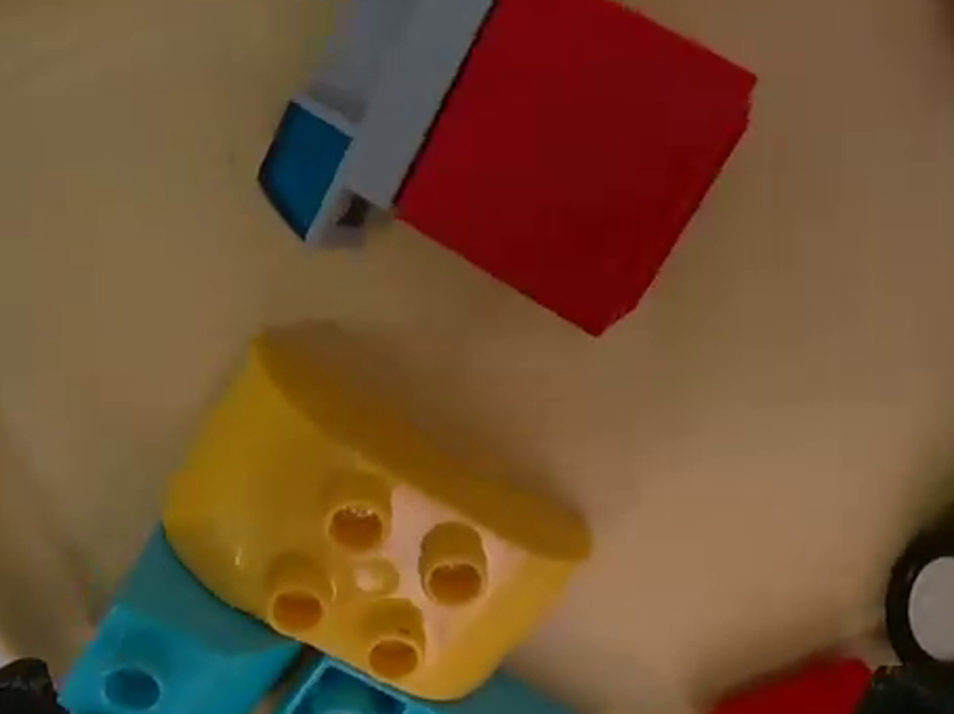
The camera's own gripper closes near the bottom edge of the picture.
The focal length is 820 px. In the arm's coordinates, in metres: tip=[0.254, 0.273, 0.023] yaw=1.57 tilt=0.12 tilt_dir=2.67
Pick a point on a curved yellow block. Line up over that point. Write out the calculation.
Curved yellow block: pixel (362, 544)
Where the gripper would land: (446, 581)
Error right in the picture ≈ -0.012 m
Error up in the picture ≈ 0.006 m
Picture right, in the arm's axes = (cos(yaw), sin(yaw)) = (cos(1.57), sin(1.57)) = (0.001, 1.000)
Picture up, in the arm's axes = (-sin(yaw), cos(yaw)) = (-1.000, 0.001)
Move = error right × picture right + error up × picture up = -0.012 × (0.001, 1.000) + 0.006 × (-1.000, 0.001) = (-0.006, -0.012) m
New position = tip + move = (0.254, 0.273) + (-0.006, -0.012) = (0.248, 0.261) m
Length of the move = √((-0.006)² + (-0.012)²) = 0.013 m
Lined up to begin with (within 0.02 m)? 0.013 < 0.02, so yes
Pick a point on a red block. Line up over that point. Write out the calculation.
Red block: pixel (578, 143)
Where the gripper would land: (446, 581)
Error right in the picture ≈ 0.015 m
Error up in the picture ≈ 0.061 m
Picture right, in the arm's axes = (cos(yaw), sin(yaw)) = (cos(1.57), sin(1.57)) = (0.001, 1.000)
Picture up, in the arm's axes = (-sin(yaw), cos(yaw)) = (-1.000, 0.001)
Move = error right × picture right + error up × picture up = 0.015 × (0.001, 1.000) + 0.061 × (-1.000, 0.001) = (-0.061, 0.015) m
New position = tip + move = (0.254, 0.273) + (-0.061, 0.015) = (0.193, 0.288) m
Length of the move = √((-0.061)² + 0.015²) = 0.063 m
Lined up to begin with (within 0.02 m)? 0.063 ≥ 0.02, so no
